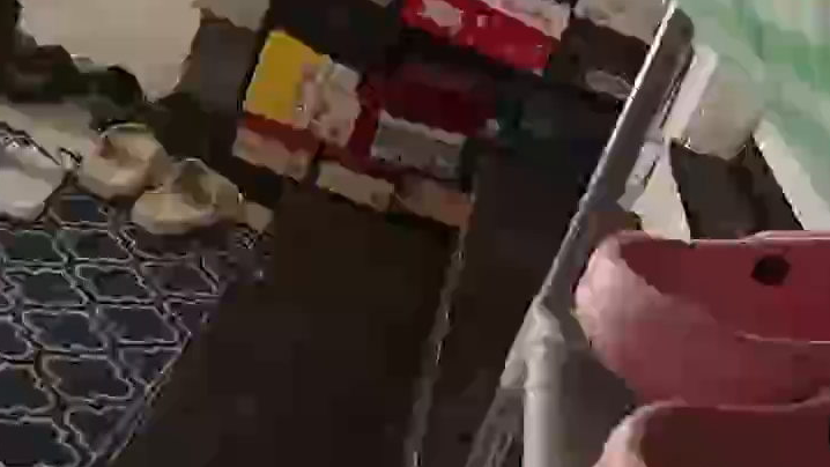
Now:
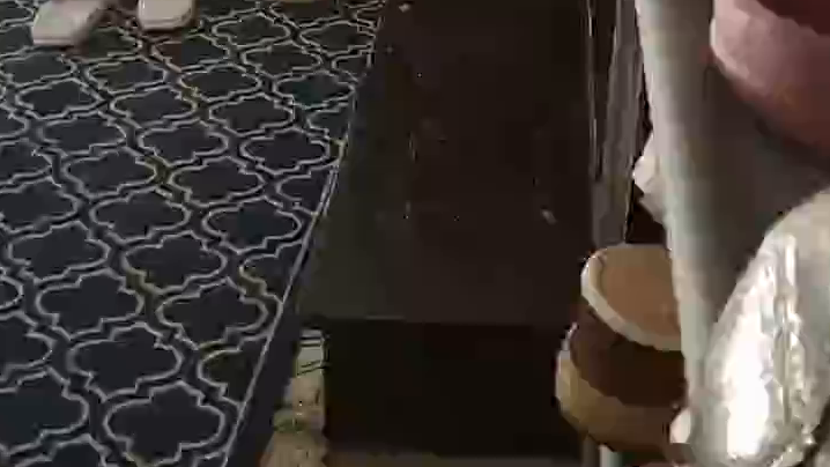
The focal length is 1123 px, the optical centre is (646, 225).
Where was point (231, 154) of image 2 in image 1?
[30, 365]
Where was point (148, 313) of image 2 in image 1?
out of view
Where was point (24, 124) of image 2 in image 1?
out of view
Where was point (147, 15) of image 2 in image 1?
out of view
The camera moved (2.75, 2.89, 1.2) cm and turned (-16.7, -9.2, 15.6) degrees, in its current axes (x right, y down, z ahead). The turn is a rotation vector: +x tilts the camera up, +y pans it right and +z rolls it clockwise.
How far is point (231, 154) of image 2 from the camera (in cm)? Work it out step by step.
In image 1: (30, 365)
Lens distortion: too large to triangulate
Depth: about 148.9 cm
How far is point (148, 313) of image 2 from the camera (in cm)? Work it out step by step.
In image 1: out of view, so can't triangulate
Depth: about 122.4 cm
